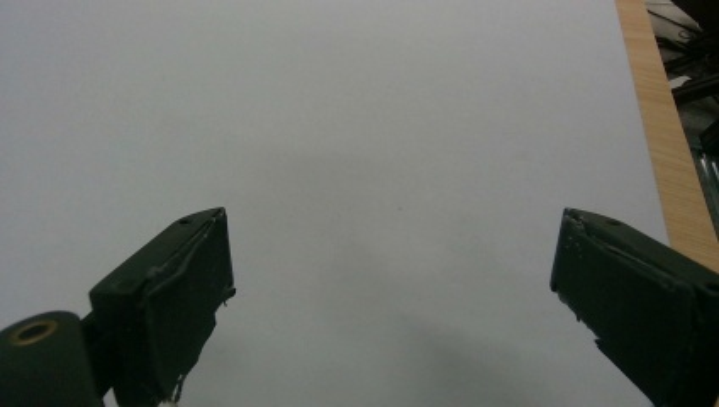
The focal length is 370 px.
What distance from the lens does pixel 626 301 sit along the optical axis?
0.071m

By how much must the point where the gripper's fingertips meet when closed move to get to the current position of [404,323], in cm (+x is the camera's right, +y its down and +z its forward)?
(0.8, 3.8, 2.3)

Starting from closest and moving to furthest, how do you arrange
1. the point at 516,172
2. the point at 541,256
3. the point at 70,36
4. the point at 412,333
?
the point at 412,333, the point at 541,256, the point at 516,172, the point at 70,36

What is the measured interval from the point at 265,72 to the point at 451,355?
17.8cm

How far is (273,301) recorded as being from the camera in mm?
138

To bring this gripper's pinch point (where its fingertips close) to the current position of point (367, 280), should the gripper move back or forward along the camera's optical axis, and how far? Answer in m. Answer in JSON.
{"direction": "forward", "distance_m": 0.032}

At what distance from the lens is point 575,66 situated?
0.767ft

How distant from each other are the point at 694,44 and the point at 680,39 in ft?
0.141

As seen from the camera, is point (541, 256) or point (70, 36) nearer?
point (541, 256)

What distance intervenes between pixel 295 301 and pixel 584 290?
95mm

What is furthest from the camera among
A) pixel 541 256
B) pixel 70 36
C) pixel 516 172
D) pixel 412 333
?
pixel 70 36

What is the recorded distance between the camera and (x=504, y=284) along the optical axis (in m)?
0.147

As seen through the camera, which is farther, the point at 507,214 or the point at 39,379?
the point at 507,214

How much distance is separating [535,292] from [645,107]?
17.8cm

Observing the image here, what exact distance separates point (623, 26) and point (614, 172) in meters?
0.196

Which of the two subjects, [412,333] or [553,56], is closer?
[412,333]

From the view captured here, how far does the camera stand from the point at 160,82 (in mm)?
206

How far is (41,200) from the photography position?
15.7 centimetres

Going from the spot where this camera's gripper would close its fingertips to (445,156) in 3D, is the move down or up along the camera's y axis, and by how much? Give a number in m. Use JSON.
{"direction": "up", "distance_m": 0.030}

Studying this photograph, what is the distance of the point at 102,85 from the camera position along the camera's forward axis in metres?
0.201

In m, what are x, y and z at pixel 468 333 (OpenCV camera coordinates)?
(0.040, 0.048, 0.135)

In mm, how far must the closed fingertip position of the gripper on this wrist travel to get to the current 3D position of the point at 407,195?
59

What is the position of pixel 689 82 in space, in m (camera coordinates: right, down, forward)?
(1.030, -0.377, 1.142)

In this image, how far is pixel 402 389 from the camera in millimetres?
123

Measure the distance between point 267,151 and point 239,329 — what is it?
8.5 centimetres

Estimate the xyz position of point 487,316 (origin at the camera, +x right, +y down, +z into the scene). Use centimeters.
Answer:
(4.9, 4.3, 13.9)

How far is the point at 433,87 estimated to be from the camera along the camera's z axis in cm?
21.4
